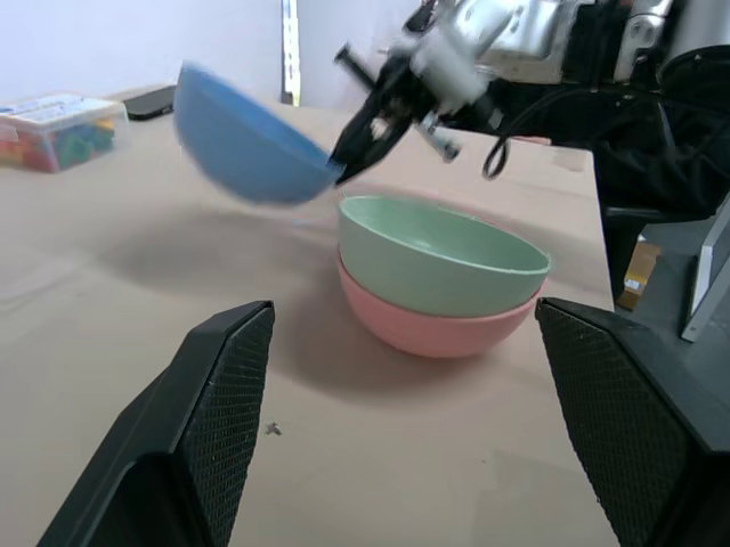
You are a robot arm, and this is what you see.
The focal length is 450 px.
1. Please verify whether the lens is less than 500 mm from the pink bowl at x=440, y=333. Return a boolean.
true
2. how far away is the pink bowl at x=440, y=333 from pixel x=639, y=426
Measure in mm.
190 mm
3. What depth does the camera see pixel x=639, y=426 at? Measure in mm.
65 mm
